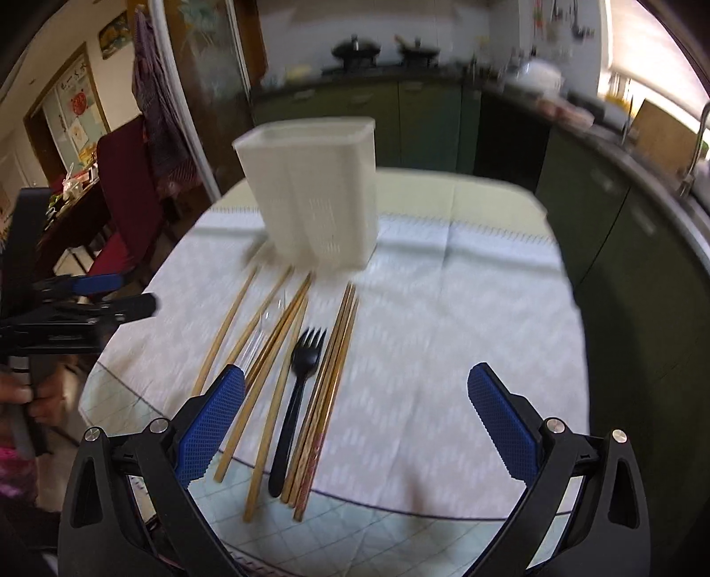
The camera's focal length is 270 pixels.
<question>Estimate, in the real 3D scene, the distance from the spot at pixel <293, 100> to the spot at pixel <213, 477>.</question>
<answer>1744 mm.</answer>
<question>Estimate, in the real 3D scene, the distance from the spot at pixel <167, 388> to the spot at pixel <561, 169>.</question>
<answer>1119 mm.</answer>
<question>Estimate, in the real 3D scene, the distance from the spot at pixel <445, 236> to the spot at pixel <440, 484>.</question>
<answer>289 mm.</answer>
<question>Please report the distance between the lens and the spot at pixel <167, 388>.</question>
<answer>242 mm.</answer>
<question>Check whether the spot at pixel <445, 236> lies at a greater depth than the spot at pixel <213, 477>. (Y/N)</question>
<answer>Y.</answer>
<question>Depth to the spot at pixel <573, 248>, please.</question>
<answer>671 mm.</answer>
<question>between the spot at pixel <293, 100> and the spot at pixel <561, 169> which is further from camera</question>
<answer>The spot at pixel <293, 100>.</answer>
